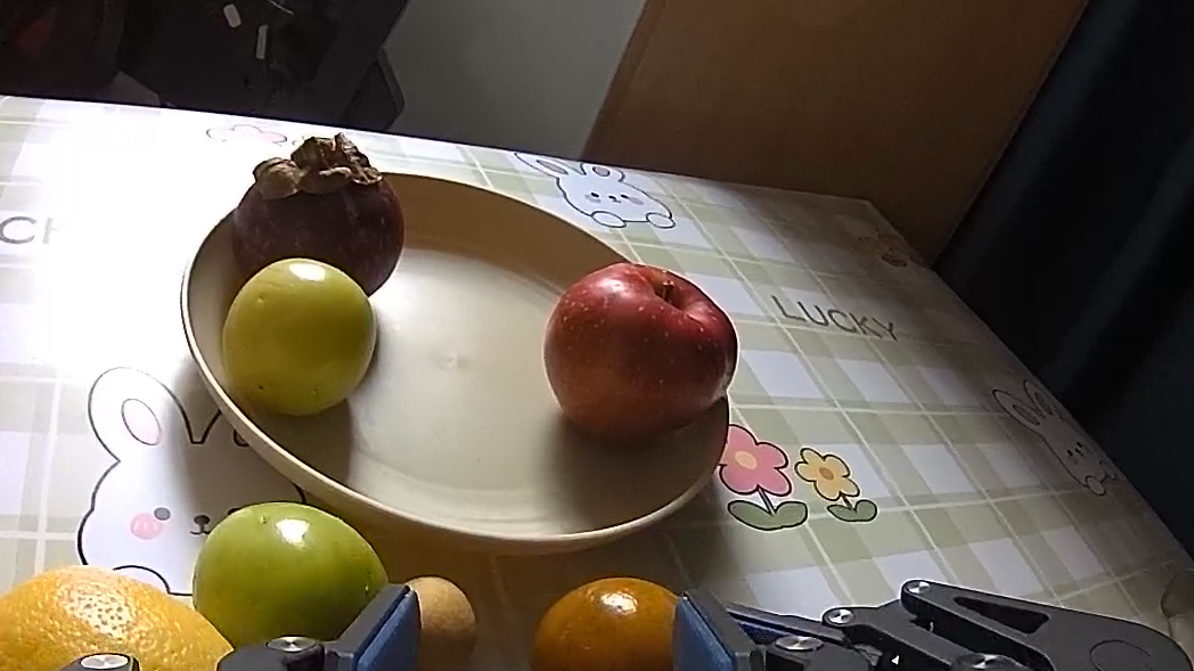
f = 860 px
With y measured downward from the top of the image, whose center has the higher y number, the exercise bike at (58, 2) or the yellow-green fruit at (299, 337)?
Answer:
the yellow-green fruit
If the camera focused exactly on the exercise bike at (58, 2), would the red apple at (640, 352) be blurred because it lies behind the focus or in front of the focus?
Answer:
in front of the focus
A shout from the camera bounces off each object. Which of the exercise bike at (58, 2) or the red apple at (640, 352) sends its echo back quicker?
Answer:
the red apple
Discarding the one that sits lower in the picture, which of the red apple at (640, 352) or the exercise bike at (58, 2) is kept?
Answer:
the exercise bike
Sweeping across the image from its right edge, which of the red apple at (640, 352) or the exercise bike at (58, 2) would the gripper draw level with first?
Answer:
the red apple
